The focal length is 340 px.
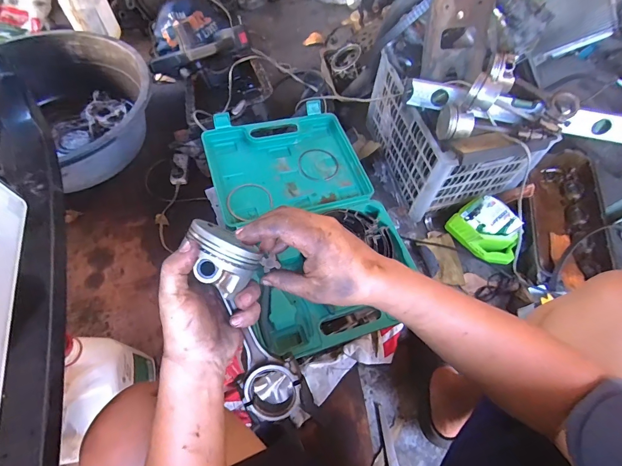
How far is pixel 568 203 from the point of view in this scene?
95.4 centimetres

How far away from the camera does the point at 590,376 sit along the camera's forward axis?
29.7cm

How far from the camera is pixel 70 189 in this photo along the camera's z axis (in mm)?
909

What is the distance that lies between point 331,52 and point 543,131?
28.86 inches

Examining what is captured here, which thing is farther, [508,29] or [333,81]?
[333,81]

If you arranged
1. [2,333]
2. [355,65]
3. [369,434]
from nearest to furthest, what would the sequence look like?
[2,333] < [369,434] < [355,65]

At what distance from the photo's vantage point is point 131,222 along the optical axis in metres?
0.947

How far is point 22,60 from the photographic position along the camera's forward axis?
114.2 cm

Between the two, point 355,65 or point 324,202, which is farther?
point 355,65

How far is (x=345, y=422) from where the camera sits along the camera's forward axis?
722 millimetres

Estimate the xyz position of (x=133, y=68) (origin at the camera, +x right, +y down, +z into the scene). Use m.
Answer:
(-0.521, -0.482, 1.001)

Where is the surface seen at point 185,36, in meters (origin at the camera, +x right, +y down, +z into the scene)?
(-0.398, -0.624, 1.085)

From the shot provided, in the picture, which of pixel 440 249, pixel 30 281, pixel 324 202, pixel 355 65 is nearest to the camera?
pixel 30 281

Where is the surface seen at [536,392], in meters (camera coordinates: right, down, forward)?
(0.199, 0.141, 0.302)

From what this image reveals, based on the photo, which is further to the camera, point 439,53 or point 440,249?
point 440,249

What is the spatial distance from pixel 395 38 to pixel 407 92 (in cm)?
17.0

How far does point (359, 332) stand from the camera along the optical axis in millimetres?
478

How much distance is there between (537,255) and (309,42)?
1.082 m

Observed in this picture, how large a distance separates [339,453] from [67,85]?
4.892ft

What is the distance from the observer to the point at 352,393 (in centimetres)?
75.0

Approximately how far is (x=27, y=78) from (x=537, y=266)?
167.4 centimetres

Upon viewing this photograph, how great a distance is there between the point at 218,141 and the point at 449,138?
475mm

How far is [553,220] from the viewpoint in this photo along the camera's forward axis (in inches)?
36.16
